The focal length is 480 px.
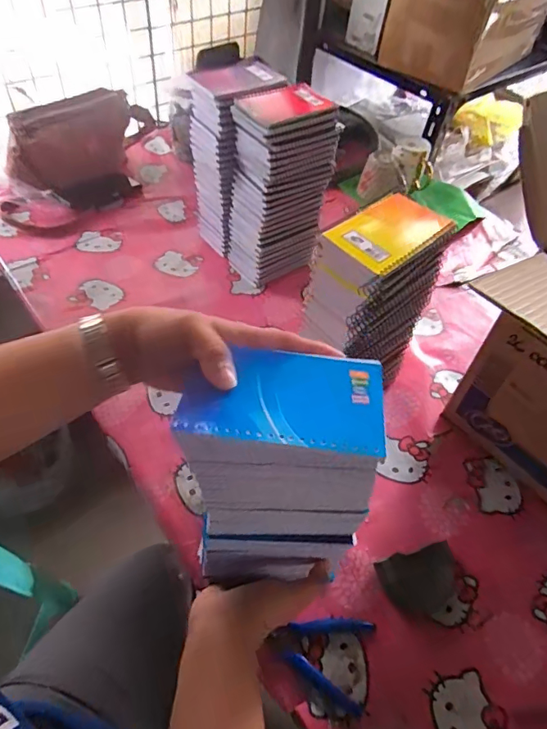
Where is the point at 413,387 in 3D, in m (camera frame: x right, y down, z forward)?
(0.214, 0.036, 0.730)

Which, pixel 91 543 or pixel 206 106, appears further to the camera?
pixel 91 543

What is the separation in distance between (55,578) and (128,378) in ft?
3.23

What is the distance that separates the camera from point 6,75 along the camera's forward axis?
93.3 cm

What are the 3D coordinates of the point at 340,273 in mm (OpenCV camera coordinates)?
(73, -99, 520)

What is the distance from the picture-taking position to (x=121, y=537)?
3.885ft

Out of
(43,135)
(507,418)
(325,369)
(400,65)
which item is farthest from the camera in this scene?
(400,65)

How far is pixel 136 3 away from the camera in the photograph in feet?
3.26

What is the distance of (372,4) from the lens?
1083mm

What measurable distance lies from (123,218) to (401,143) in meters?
0.61

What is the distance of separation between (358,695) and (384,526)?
0.596 ft

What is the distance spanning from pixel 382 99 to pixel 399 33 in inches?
19.49

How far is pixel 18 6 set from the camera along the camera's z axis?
0.89 meters

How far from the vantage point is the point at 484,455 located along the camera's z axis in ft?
2.17

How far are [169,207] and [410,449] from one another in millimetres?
671

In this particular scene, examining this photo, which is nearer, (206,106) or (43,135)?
(206,106)

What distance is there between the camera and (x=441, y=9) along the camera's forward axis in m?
0.97

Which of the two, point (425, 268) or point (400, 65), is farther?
point (400, 65)

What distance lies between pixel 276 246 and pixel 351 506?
53.3 cm

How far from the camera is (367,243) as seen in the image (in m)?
0.49

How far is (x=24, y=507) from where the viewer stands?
3.993 feet

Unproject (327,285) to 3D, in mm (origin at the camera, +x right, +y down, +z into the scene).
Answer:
(61, -89, 538)

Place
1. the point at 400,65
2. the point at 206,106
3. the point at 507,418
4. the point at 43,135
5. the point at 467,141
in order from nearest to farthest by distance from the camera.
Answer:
1. the point at 507,418
2. the point at 206,106
3. the point at 43,135
4. the point at 400,65
5. the point at 467,141
